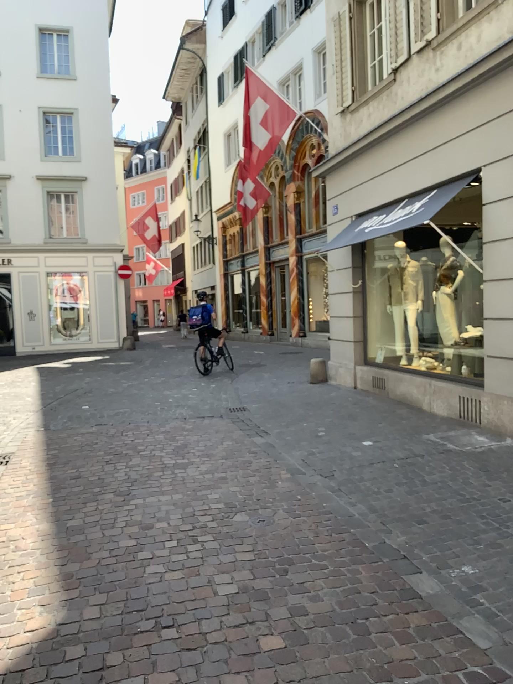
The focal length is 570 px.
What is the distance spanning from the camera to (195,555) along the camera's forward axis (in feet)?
11.4

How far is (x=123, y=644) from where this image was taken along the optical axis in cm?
261

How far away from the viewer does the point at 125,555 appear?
3.50 m

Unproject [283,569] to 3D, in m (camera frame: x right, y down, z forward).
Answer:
(0.15, 1.32, 3.30)

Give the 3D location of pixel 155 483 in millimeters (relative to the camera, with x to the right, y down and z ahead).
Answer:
(-882, 1234, 4914)

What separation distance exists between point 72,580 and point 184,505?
124cm

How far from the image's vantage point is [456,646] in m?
2.57

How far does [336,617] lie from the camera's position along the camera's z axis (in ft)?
9.19

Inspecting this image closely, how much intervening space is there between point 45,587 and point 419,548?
7.28 feet

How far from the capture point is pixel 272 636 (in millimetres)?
2645

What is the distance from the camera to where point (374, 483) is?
474cm

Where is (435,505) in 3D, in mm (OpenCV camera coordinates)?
(1316, 1220, 4227)

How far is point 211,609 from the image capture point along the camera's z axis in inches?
113

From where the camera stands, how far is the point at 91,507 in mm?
4375

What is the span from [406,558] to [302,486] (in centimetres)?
144
